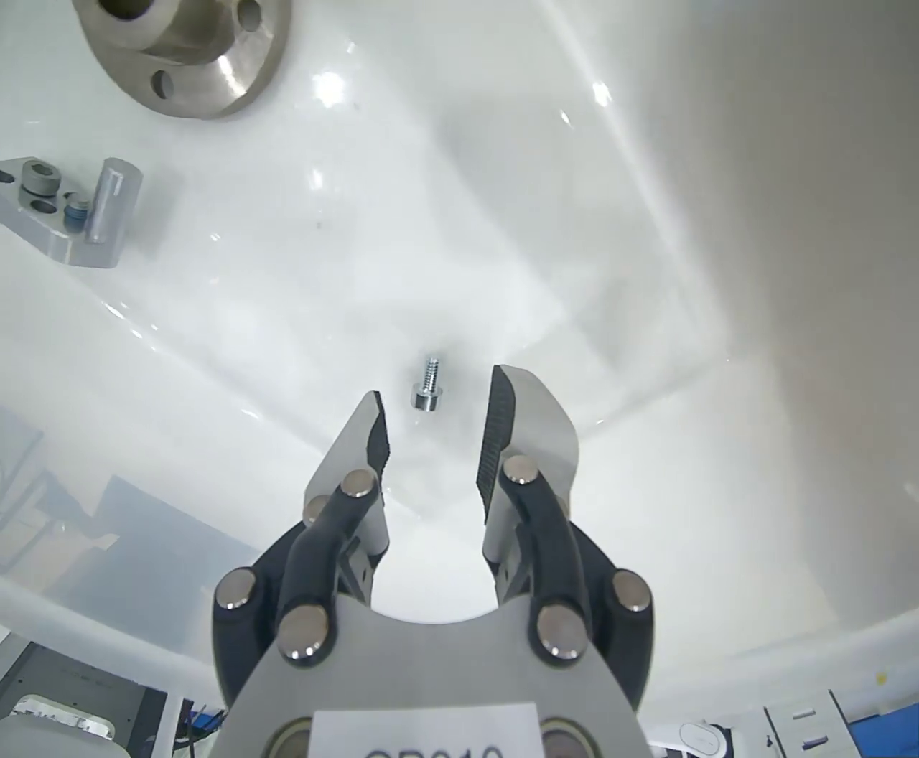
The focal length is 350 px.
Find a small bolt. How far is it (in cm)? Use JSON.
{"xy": [428, 391], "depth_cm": 15.3}
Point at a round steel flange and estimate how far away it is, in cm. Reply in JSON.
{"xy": [187, 50], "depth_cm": 8.7}
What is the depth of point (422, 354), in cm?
14.8
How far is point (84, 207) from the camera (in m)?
0.110
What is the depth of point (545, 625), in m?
0.056
